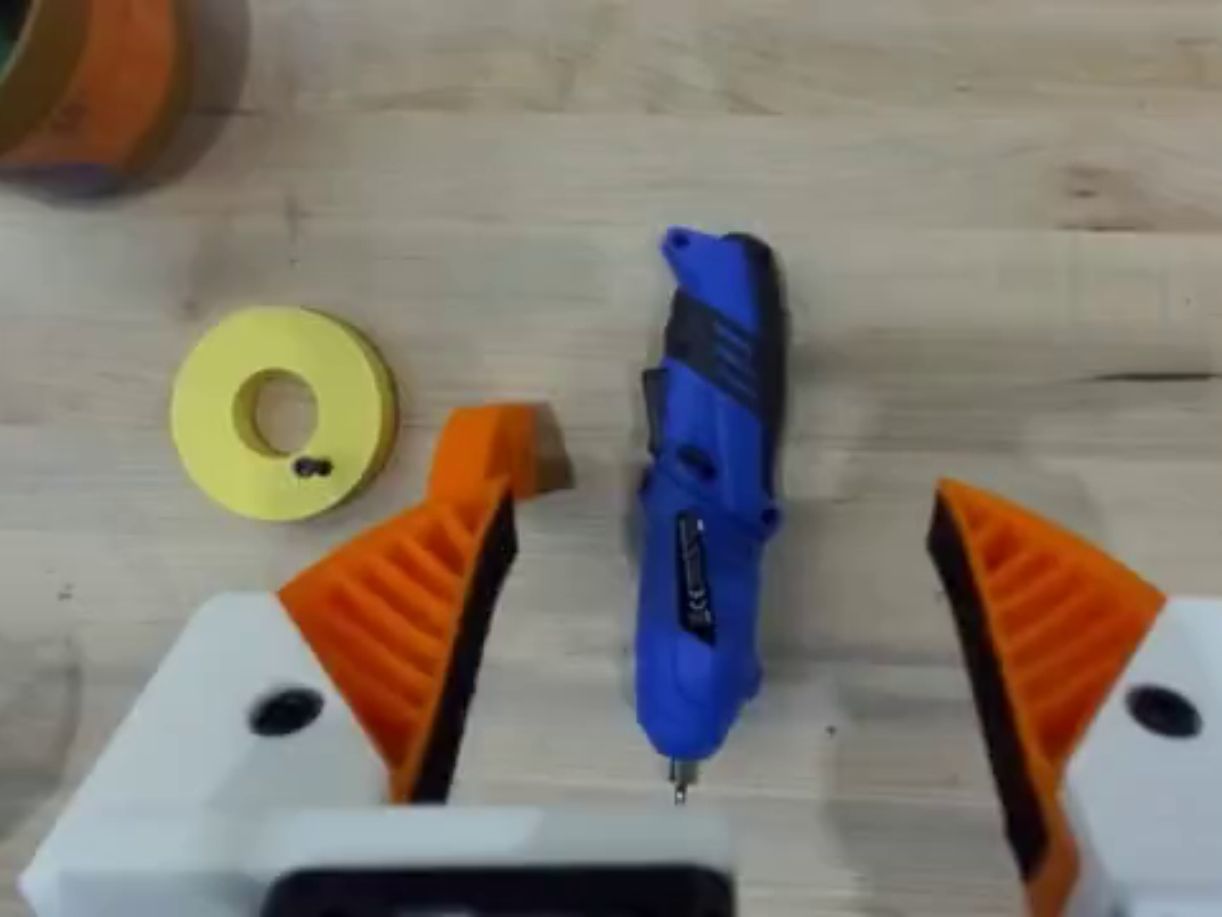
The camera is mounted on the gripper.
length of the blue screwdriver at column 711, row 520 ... 214 mm
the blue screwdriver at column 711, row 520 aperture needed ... 53 mm
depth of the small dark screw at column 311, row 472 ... 369 mm
